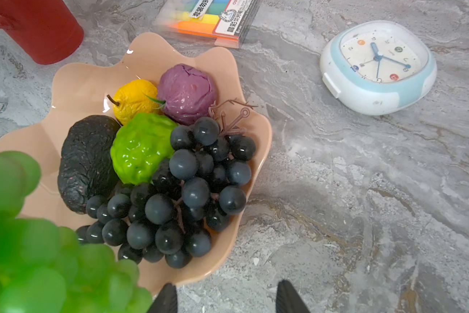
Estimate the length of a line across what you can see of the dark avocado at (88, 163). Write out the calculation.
Real span: about 7.5 cm
Opposite edges: (87, 200), (90, 116)
Span in pixels = sqrt((90 - 87)^2 + (200 - 116)^2) = 84 px
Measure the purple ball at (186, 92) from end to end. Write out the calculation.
Real span: about 4.8 cm
Opposite edges: (173, 119), (198, 69)
Span in pixels = sqrt((198 - 173)^2 + (119 - 69)^2) = 56 px
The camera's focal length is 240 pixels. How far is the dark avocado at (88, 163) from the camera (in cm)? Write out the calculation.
Depth = focal length * real span / span in pixels = 240 * 7.5 / 84 = 21.4 cm
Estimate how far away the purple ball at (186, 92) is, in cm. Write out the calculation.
Depth = focal length * real span / span in pixels = 240 * 4.8 / 56 = 20.6 cm
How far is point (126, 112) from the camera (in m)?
0.23
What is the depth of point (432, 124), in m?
0.25
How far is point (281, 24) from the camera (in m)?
0.34
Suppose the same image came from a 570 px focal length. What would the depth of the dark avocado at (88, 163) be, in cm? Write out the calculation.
Depth = focal length * real span / span in pixels = 570 * 7.5 / 84 = 50.9 cm
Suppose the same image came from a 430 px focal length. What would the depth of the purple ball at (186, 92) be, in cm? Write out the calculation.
Depth = focal length * real span / span in pixels = 430 * 4.8 / 56 = 36.9 cm
